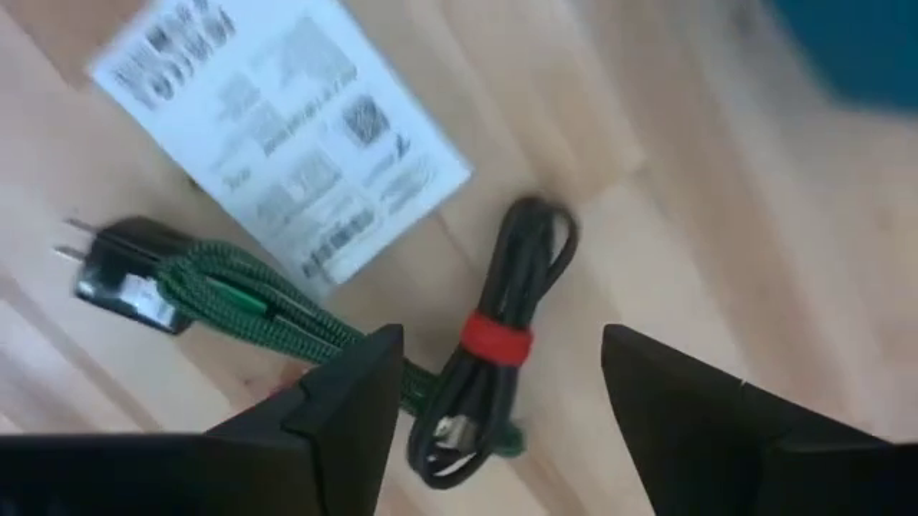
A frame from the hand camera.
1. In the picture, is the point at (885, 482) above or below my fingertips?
below
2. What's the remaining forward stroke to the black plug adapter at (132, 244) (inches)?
2.5 inches
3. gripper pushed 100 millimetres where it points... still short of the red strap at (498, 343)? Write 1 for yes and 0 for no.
0
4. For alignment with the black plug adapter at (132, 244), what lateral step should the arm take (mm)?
left: 130 millimetres
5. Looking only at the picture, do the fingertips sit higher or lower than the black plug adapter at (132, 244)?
lower
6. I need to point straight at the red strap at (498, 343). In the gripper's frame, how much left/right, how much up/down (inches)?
right: 0.1 inches, down: 1.5 inches
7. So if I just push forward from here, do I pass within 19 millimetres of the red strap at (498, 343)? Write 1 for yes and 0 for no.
0
